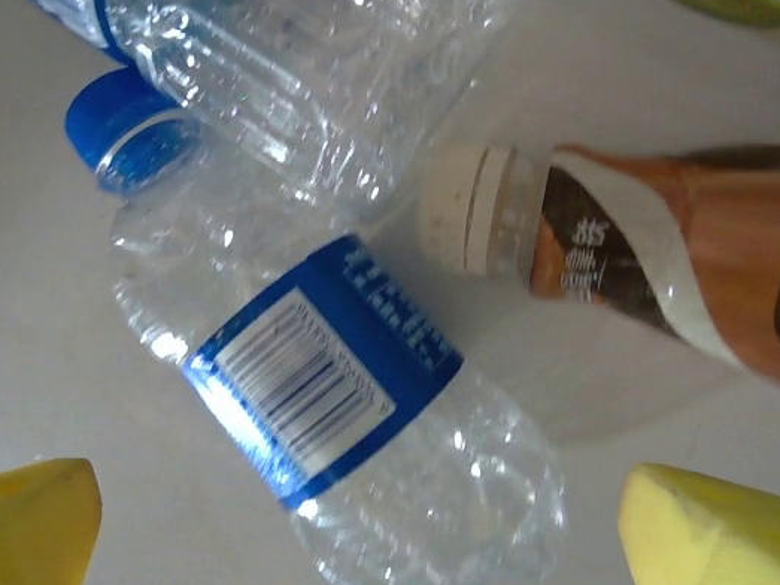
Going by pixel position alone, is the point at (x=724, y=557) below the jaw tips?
yes
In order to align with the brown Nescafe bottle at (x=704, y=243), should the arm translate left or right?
right
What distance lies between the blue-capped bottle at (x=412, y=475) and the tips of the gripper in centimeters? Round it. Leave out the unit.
3
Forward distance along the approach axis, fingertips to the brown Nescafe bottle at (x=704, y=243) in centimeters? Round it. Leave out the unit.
4
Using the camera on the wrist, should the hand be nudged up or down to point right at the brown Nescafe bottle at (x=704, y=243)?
up
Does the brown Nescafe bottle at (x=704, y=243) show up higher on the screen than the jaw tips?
yes
